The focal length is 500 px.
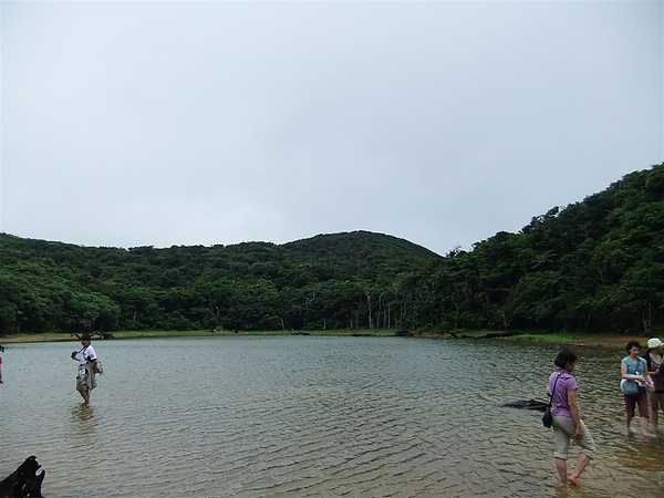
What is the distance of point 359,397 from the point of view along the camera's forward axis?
1641cm

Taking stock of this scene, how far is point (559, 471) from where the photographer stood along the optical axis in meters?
7.55

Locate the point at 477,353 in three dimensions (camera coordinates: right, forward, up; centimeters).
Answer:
(1086, 3697, -780)

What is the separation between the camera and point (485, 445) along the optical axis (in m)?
9.89

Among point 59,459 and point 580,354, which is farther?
point 580,354

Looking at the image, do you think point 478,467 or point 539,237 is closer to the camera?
point 478,467

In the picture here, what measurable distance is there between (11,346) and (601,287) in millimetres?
62307

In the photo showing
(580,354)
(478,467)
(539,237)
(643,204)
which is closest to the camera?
(478,467)

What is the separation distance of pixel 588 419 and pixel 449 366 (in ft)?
49.8

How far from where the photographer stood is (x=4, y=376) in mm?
23453

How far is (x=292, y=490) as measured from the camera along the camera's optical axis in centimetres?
751

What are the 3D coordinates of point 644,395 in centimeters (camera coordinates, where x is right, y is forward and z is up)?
(639, 1013, -300)

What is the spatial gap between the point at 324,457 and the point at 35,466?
472cm

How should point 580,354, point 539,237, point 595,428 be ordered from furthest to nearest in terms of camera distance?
point 539,237
point 580,354
point 595,428

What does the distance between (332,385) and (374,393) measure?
2.63 m

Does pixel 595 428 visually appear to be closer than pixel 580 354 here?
Yes

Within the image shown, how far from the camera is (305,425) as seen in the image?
476 inches

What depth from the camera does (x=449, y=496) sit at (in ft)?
23.4

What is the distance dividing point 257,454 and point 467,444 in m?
4.21

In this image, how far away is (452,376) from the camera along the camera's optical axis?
22.0 meters

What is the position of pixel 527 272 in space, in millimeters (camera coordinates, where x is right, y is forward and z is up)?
(28996, 73562, -3532)

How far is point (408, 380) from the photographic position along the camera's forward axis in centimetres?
2105

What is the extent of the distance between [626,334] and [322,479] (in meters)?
44.6
